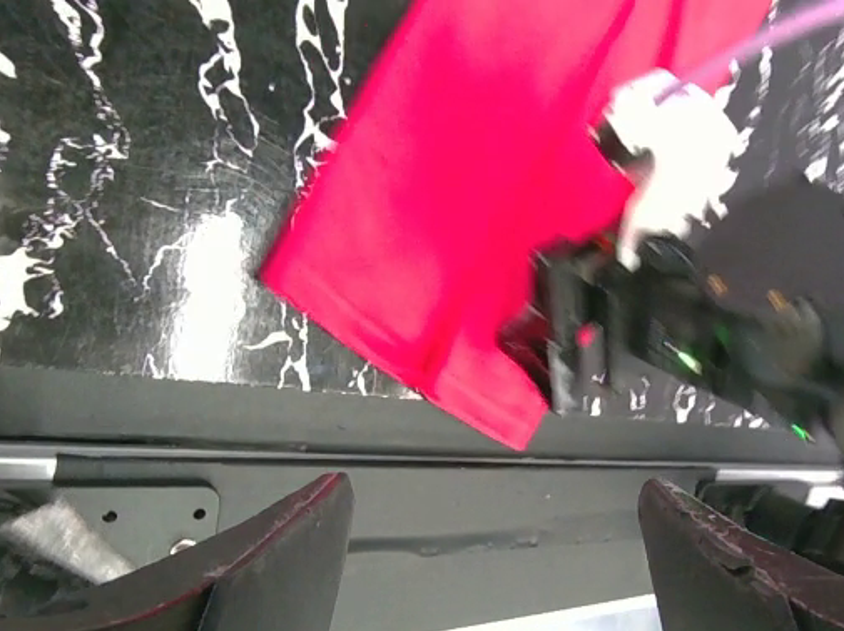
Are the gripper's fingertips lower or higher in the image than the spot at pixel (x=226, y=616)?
higher
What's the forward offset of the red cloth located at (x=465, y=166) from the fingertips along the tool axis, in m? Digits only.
0.272
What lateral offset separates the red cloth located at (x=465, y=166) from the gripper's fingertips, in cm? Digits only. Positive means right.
-2.2
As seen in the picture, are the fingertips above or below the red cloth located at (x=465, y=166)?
below
